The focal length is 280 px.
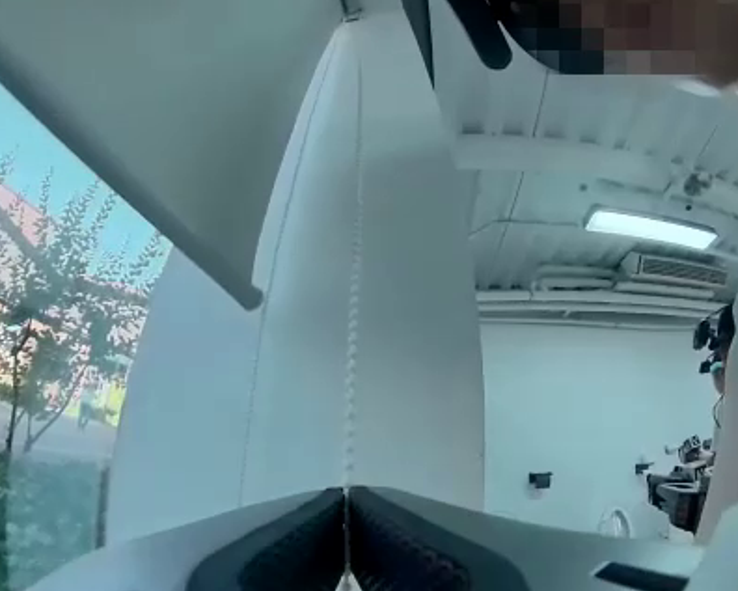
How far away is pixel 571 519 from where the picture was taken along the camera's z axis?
5.431ft

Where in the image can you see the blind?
(148,62)

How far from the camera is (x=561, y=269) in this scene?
2.322 m

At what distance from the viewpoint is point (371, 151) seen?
0.351 m

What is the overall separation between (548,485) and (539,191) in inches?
88.58

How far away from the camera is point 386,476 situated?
0.588 ft

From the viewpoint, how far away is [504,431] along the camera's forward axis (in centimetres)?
213.1

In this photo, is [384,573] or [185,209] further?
[185,209]

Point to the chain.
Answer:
(351, 342)

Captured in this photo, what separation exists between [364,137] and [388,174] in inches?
3.50

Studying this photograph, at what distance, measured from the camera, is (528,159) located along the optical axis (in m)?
1.422

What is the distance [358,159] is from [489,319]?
258.0 cm

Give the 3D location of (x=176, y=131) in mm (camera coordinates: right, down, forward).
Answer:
(-132, -125, 167)

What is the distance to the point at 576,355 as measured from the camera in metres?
2.372

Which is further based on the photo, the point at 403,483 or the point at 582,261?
the point at 582,261

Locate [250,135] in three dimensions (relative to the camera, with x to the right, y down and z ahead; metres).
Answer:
(-0.110, -0.162, 0.252)

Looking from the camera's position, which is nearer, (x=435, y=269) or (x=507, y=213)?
(x=435, y=269)

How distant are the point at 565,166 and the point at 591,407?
2.060 meters

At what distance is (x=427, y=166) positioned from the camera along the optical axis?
324 mm
